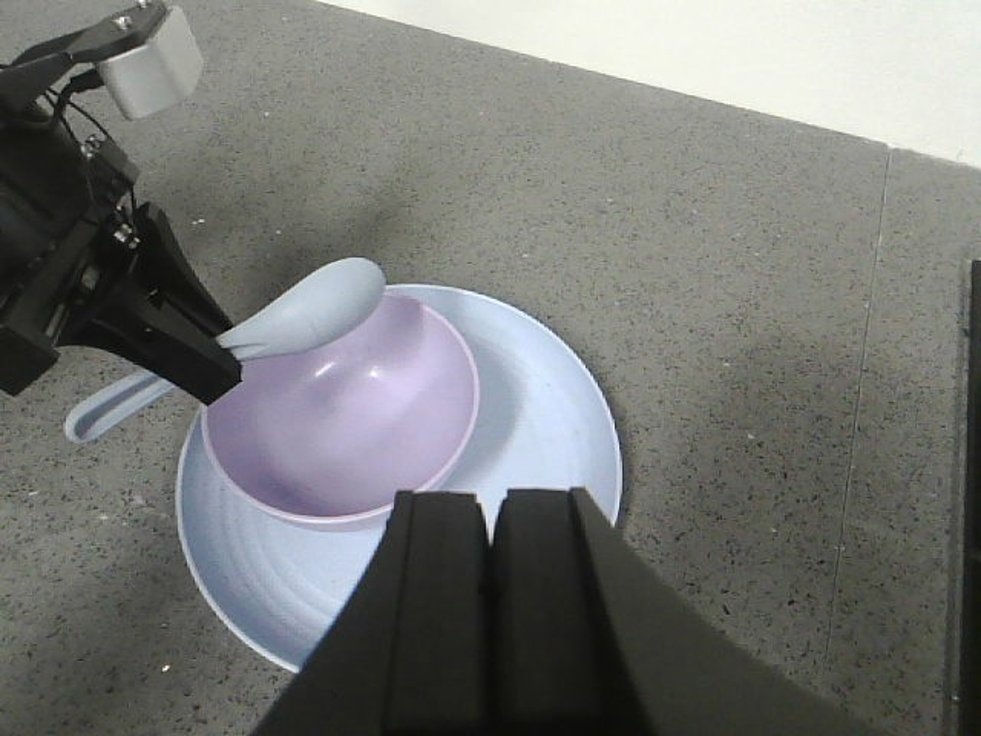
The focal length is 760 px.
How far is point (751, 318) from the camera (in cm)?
47.7
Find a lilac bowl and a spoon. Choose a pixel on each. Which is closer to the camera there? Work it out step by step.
Lilac bowl: pixel (362, 417), depth ≈ 41.0 cm
Spoon: pixel (339, 295), depth ≈ 34.2 cm
Compare the depths: 34.2 < 41.0
Answer: spoon
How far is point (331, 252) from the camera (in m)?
0.500
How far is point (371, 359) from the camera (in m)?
0.420
